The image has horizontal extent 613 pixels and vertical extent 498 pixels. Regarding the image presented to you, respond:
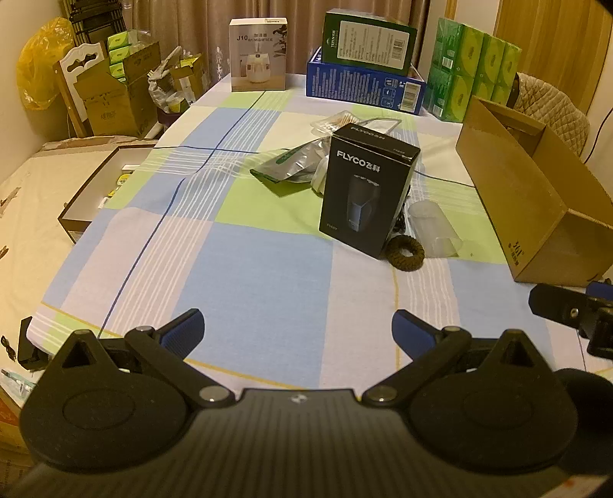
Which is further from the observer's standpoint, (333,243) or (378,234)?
(333,243)

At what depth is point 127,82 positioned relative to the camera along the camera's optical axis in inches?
34.57

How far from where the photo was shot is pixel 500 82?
1.739ft

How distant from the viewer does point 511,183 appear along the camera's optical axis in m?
0.32

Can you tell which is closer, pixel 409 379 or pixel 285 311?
pixel 409 379

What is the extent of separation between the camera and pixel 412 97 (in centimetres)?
57.6

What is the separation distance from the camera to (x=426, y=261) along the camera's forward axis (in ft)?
1.05

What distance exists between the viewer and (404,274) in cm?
30.8

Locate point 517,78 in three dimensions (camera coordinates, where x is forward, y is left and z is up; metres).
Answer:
(0.552, -0.646, 0.488)

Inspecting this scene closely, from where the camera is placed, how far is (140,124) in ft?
3.47

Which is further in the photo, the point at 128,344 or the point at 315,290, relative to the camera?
the point at 315,290

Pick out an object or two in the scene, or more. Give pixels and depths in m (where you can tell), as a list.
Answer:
- open cardboard box (536,199): 0.259 m
- blue box (364,73): 0.559 m
- black FLYCO box (366,194): 0.273 m
- brown hair tie (405,254)
- humidifier box (259,54): 0.563 m
- checked cloth (245,268): 0.303 m

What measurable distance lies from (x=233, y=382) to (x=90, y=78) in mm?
1292

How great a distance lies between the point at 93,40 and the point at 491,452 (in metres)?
2.03

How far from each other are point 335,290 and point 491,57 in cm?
69.7

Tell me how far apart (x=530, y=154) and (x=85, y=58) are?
1.86m

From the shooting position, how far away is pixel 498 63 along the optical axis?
1.592ft

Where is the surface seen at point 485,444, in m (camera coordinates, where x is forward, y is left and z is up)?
(0.037, -0.037, -0.040)
